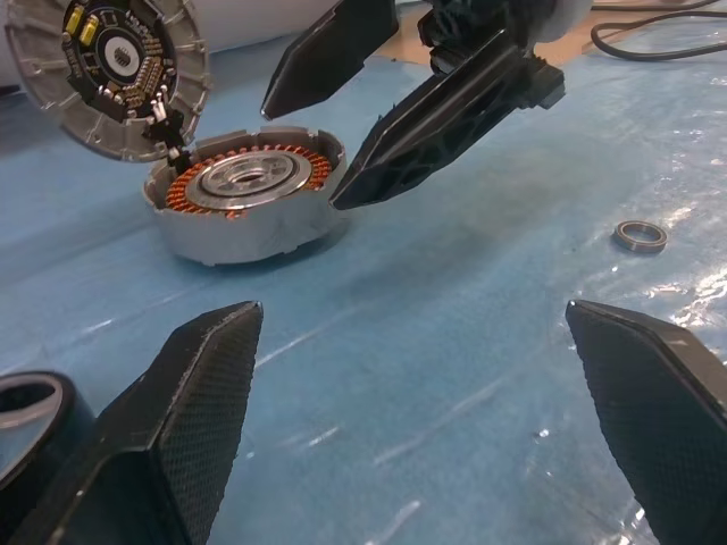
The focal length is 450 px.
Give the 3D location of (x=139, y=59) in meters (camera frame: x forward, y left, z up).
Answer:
(0.208, 0.106, 0.101)

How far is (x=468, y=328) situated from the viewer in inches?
6.24

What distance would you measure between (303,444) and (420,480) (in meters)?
0.034

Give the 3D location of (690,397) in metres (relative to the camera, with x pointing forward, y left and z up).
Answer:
(0.065, -0.047, -0.018)

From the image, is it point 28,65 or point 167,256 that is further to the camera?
point 167,256

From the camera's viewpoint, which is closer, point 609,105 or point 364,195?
point 364,195

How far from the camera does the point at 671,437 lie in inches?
2.68

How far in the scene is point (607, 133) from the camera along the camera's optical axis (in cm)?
28.6

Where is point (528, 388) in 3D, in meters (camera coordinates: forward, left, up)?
(0.136, -0.050, -0.035)

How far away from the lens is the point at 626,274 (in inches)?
6.98

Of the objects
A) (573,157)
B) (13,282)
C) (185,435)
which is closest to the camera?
(185,435)

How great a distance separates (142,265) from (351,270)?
0.098m

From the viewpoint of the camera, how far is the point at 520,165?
0.847ft

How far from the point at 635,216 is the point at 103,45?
0.831 ft

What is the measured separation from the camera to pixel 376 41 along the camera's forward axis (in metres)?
0.202

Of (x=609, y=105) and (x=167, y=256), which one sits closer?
(x=167, y=256)

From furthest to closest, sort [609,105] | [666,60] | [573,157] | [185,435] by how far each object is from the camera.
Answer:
[666,60], [609,105], [573,157], [185,435]

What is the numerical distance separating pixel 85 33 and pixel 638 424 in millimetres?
236

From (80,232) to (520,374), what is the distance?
0.730 feet

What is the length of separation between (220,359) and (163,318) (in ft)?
0.362

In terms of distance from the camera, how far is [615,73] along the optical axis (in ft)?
1.245

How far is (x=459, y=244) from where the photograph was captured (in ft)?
0.655

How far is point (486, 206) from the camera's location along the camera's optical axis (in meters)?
0.225
